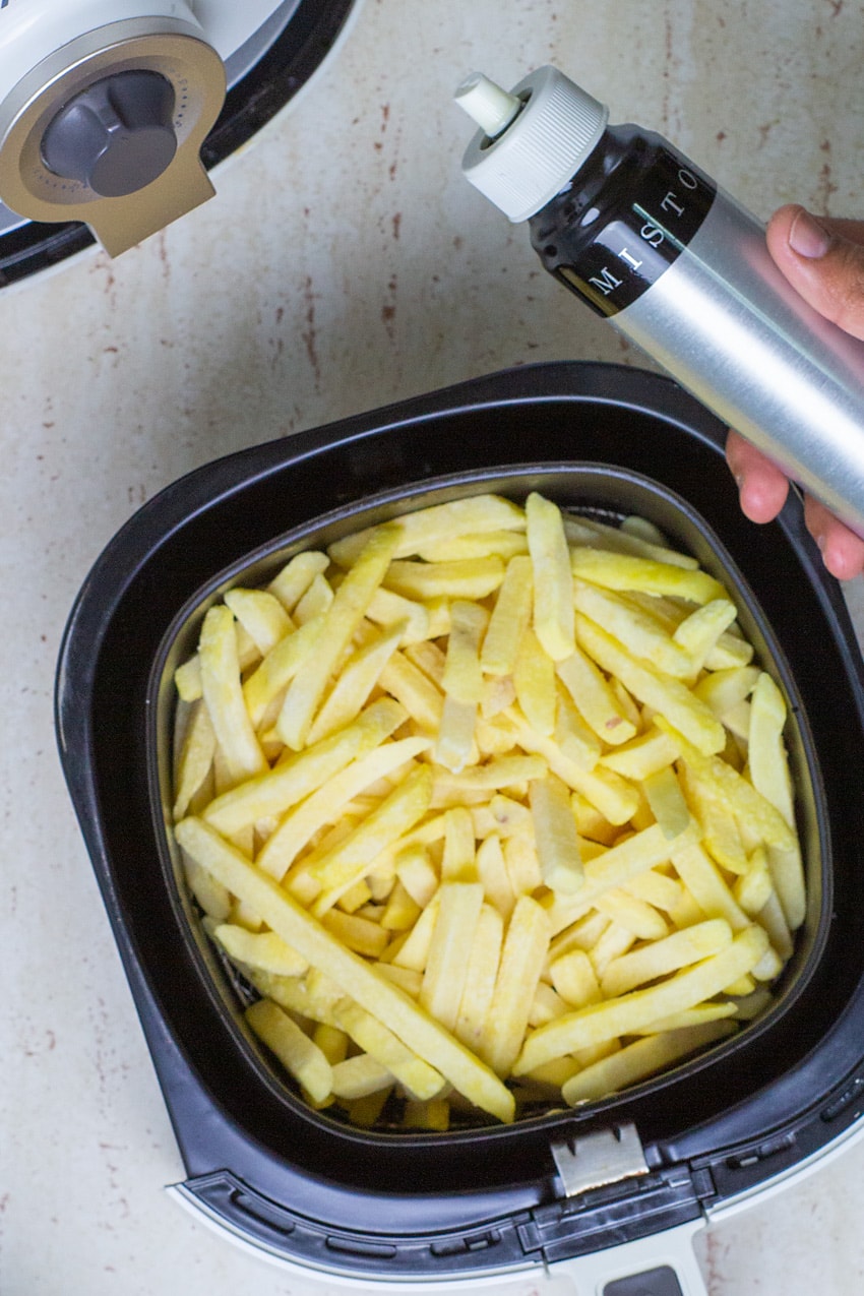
1. please estimate depth for the pile of french fries
54.4 cm
2. What is the distance between the camera and the french fry @ (346, 970)?
51.5 cm
3. Find which of the white spray cap and the surface at (260, 314) lies farther from the camera.
The surface at (260, 314)
4. how far the white spray cap @ (529, 137) from the french fry @ (346, 970)
26.0 cm
5. The surface at (71, 555) — depth?
63.5 cm
6. Now determine: the surface at (368, 556) or the surface at (453, 363), which is farther from the camera?
The surface at (453, 363)
7. Based on this photo, what's the distance between the pile of french fries @ (489, 814) and the surface at (368, 556)?
9.6 cm
